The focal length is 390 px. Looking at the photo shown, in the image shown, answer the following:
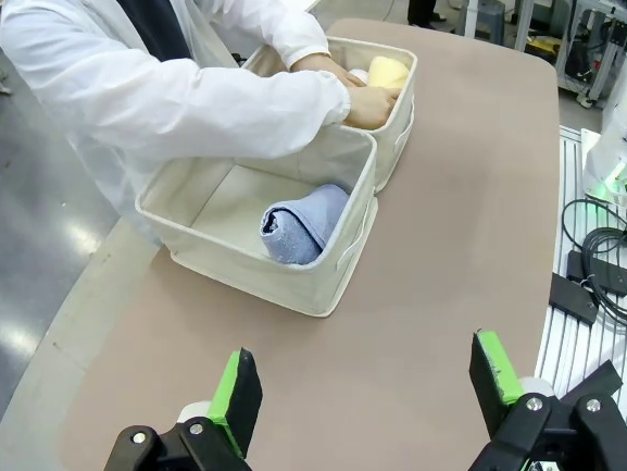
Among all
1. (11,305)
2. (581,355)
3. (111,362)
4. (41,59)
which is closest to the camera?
(41,59)

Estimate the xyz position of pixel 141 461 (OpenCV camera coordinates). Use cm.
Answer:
(-4.2, 5.4, 7.7)

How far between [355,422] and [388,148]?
14.95 inches

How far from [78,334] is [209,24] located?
142.8 centimetres

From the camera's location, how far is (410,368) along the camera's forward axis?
47.5cm

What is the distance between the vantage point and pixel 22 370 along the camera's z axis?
1.41 meters

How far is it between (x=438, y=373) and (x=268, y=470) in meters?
0.25

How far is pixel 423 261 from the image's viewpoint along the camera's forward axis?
0.56 meters

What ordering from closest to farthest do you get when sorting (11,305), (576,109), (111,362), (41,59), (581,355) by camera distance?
(41,59), (111,362), (581,355), (11,305), (576,109)

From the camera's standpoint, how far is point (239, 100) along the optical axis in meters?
0.41

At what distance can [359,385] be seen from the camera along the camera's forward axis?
47.0cm

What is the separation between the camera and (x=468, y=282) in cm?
52.8

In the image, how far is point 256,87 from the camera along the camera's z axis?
42.2 centimetres

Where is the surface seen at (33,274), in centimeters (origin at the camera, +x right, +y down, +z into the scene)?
(-147.8, 20.3, 170.1)

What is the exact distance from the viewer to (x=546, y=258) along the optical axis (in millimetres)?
531

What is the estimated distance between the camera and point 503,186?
2.002 ft

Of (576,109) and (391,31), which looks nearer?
(391,31)

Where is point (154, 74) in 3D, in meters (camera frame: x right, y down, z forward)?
(-0.176, -0.178, 0.388)

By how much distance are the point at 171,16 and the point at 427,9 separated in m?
2.40

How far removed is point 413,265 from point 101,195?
1.92 m

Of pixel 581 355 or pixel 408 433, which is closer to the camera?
pixel 408 433

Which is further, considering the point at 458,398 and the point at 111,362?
the point at 111,362

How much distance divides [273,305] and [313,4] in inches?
37.78
